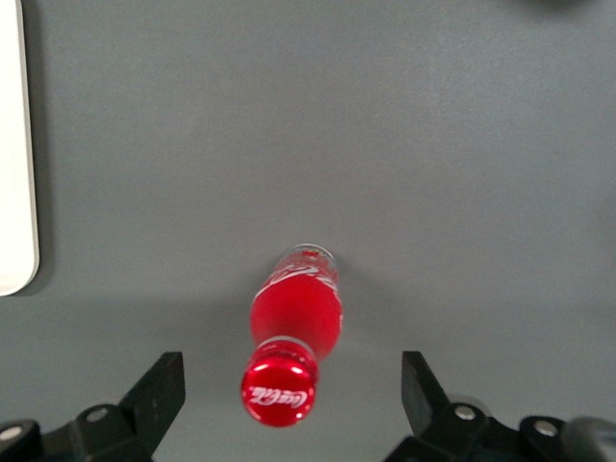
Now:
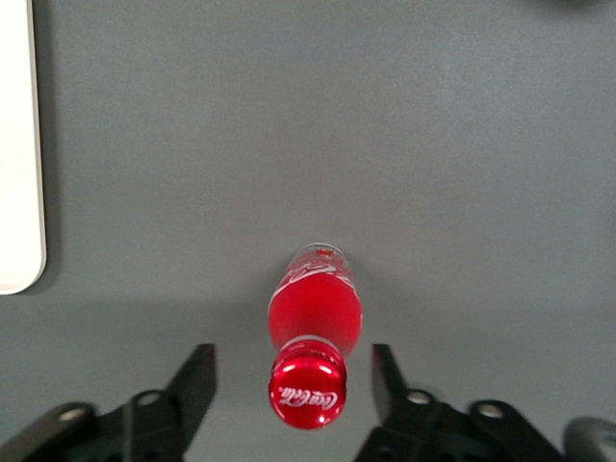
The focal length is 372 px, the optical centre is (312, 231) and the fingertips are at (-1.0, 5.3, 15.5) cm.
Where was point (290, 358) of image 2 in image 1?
[262, 358]
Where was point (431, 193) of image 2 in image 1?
[417, 195]
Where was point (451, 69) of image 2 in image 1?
[436, 72]
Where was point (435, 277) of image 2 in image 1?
[422, 277]
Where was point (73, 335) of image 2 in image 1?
[67, 335]
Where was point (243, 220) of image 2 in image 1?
[231, 222]
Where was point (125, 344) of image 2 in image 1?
[117, 344]
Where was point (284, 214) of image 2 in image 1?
[272, 215]
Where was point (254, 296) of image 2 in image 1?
[243, 297]
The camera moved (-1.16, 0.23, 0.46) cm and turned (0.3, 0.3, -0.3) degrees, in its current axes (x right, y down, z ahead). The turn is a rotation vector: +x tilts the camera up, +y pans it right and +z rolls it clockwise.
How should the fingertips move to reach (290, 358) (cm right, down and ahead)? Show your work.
Same point in image 1: (262, 358)
Lens distortion: small
With the camera's turn undone = (262, 358) rotated by (-0.3, -0.3, 0.3) degrees = (259, 360)
Shift in x = 259 − 290 = -31 px
Pixels from centre = 259 − 312 = -53 px
Depth = (focal length × move right − pixels from centre × move ahead) / shift = (372 × (-1.16) − (-53) × 0.46) / (-31) = (-431.52 − (-24.38)) / (-31) = -407.14 / (-31) = 13.1 cm
Right of the camera = (x − centre x) × depth / focal length = (290 − 312) × 13.1 / 372 = -0.8 cm
Down from the camera = (y − centre y) × depth / focal length = (358 − 231) × 13.1 / 372 = 4.5 cm
From the fingertips = (right, down, depth) − fingertips = (-0.8, 4.5, 13.1) − (-1.0, 5.3, 15.5) = (0.2, -0.8, -2.4) cm
Is that point where the fingertips would close? maybe
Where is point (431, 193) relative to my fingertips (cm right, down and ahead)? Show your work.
Same point in image 1: (417, 195)
Lens distortion: small
With the camera's turn undone = (417, 195) rotated by (-0.3, -0.3, 0.3) degrees = (415, 198)
Shift in x = 415 − 431 = -16 px
Pixels from centre = 415 − 312 = 103 px
Depth = (focal length × move right − pixels from centre × move ahead) / shift = (372 × (-1.16) − 103 × 0.46) / (-16) = (-431.52 − 47.38) / (-16) = -478.9 / (-16) = 29.9 cm
Right of the camera = (x − centre x) × depth / focal length = (431 − 312) × 29.9 / 372 = 9.6 cm
Down from the camera = (y − centre y) × depth / focal length = (193 − 231) × 29.9 / 372 = -3.1 cm
From the fingertips = (right, down, depth) − fingertips = (9.6, -3.1, 29.9) − (-1.0, 5.3, 15.5) = (10.6, -8.4, 14.4) cm
Is that point where the fingertips would close? no
